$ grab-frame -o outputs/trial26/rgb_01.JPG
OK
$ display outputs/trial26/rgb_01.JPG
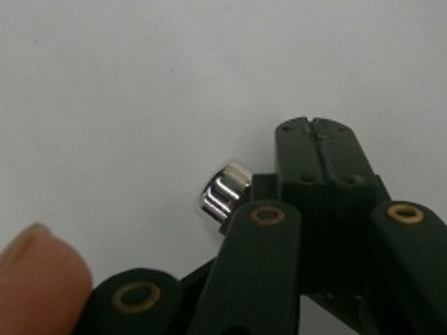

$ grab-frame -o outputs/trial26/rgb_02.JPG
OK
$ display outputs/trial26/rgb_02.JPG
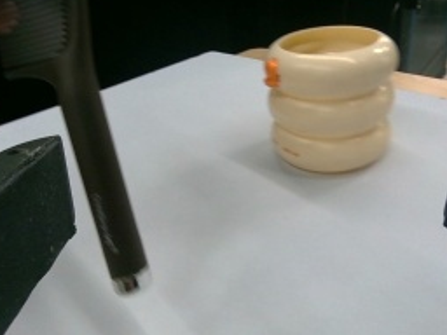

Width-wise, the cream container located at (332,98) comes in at 0.094 metres.
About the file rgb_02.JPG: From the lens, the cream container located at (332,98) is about 0.276 metres away.
